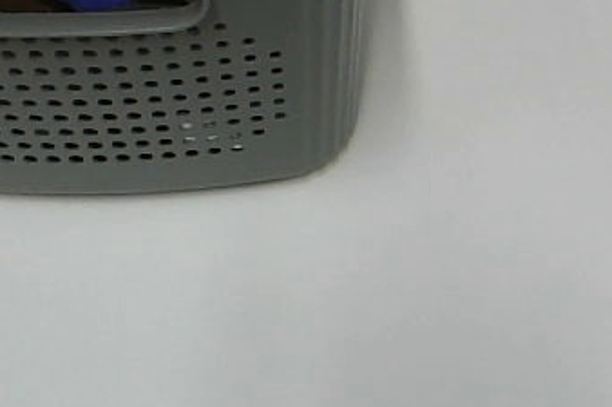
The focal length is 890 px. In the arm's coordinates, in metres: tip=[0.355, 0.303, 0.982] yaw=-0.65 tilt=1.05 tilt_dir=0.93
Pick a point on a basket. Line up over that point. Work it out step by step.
Basket: at (225, 87)
Going straight down, the gripper lands: below the image
Error right in the image: about -0.045 m
Error up in the image: about 0.176 m
Image right, in the arm's axes = (cos(yaw), sin(yaw)) = (cos(-0.65), sin(-0.65)) = (0.796, -0.605)
Image up, in the arm's axes = (-sin(yaw), cos(yaw)) = (0.605, 0.796)
Move = error right * image right + error up * image up = -0.045 * (0.796, -0.605) + 0.176 * (0.605, 0.796) = (0.071, 0.167) m
Goal = tip + move = (0.355, 0.303) + (0.071, 0.167) = (0.426, 0.470) m
Length of the move = sqrt(0.071^2 + 0.167^2) = 0.181 m
Already lined up (within 0.02 m)? 0.181 >= 0.02, so no
